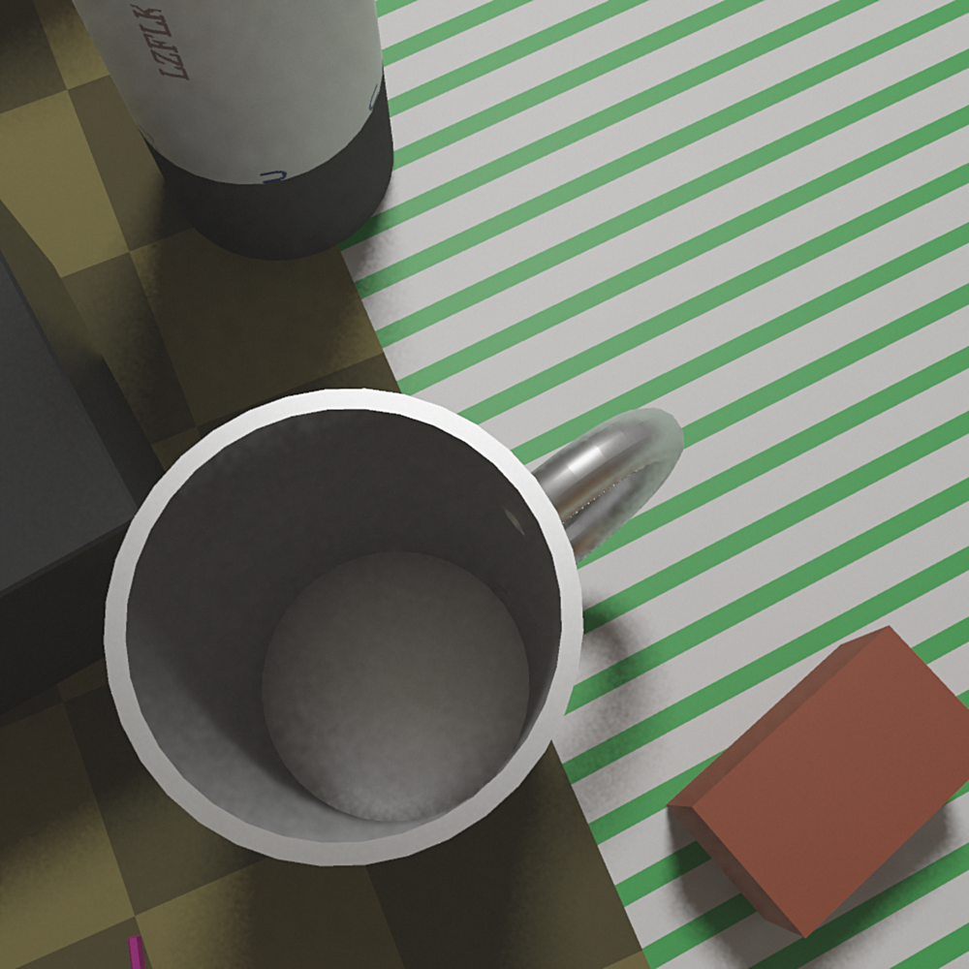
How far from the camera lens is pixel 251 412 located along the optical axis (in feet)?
0.577

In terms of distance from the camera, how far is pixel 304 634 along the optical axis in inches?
10.91

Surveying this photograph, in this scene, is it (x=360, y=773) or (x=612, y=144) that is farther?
(x=612, y=144)

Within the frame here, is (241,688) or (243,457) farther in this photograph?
(241,688)

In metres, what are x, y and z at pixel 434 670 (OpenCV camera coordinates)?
(-0.012, 0.043, 0.275)

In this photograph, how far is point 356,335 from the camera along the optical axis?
0.985 ft

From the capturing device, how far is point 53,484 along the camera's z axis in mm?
212

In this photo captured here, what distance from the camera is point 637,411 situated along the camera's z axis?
0.656ft

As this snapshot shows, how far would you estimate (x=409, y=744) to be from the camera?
27.1 cm

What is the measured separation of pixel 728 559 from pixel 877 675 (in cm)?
5.2

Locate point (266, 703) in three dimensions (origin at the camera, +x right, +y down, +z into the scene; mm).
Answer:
(-50, 51, 273)

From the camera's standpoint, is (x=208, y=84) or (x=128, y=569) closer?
(x=128, y=569)

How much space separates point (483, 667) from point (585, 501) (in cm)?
9.5

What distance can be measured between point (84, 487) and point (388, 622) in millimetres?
88

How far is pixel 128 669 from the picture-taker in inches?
6.55

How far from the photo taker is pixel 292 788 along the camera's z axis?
0.248 m

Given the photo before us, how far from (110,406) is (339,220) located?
7.7cm
